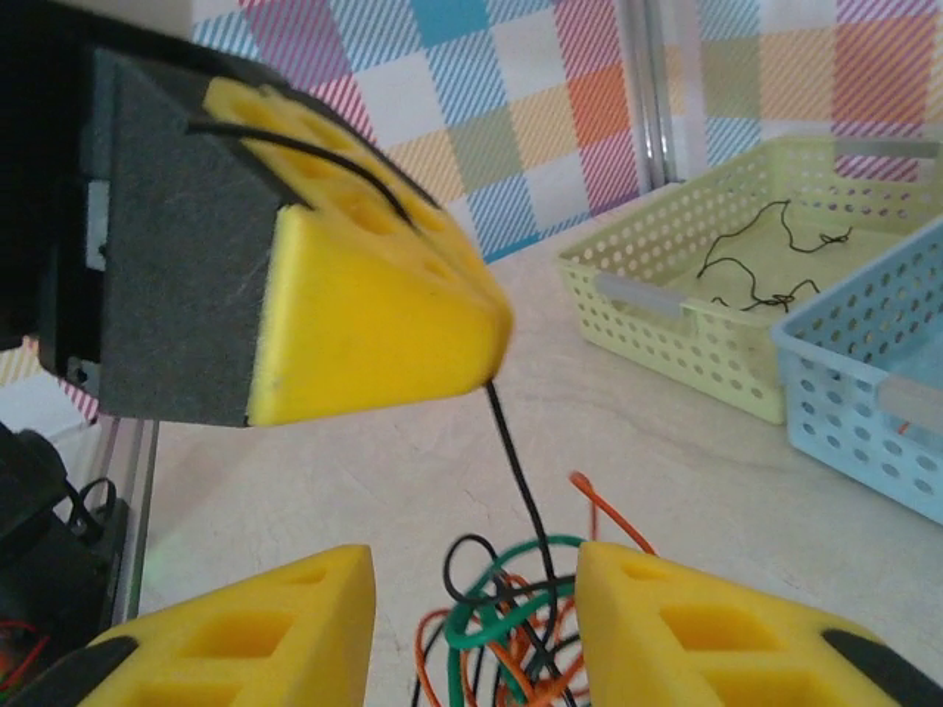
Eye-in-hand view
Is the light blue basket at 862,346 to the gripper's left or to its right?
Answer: Going by the photo, right.
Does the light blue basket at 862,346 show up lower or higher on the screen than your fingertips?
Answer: In the shot, the light blue basket at 862,346 appears higher than the fingertips.
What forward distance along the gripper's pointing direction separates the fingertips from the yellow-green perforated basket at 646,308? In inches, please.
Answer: That'd be 11.5 inches.
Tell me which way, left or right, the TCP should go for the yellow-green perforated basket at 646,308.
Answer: I'd say right.
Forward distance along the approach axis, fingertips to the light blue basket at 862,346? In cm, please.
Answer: Around 24.6 centimetres to go.
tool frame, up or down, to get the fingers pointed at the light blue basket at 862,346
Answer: In gripper coordinates, pointing straight at the light blue basket at 862,346 requires the gripper to move down.
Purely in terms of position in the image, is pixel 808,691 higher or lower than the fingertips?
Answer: In the image, pixel 808,691 appears lower than the fingertips.
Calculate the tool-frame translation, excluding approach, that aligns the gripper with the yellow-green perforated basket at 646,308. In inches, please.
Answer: The gripper should go 4.6 inches right and 2.7 inches down.
